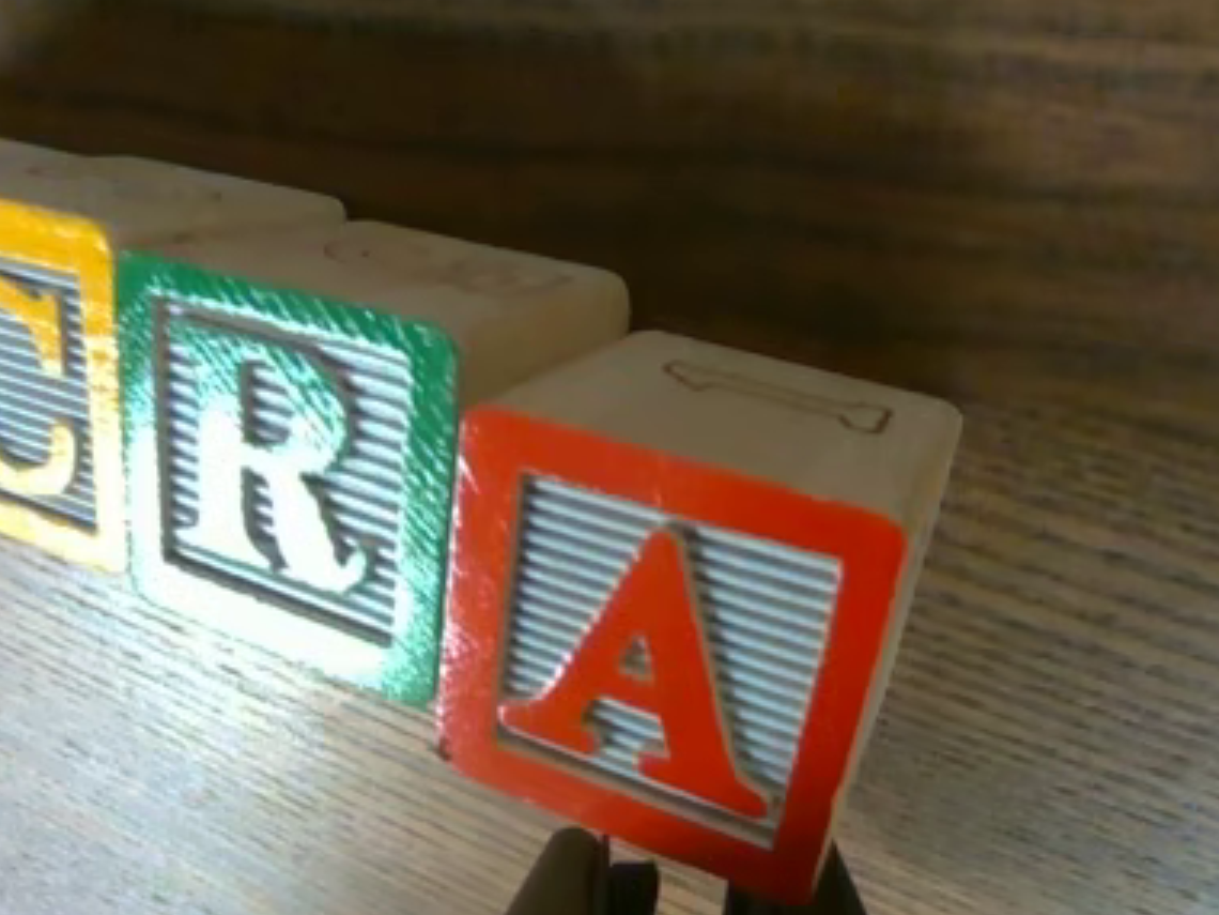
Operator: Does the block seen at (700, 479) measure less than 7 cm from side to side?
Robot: Yes.
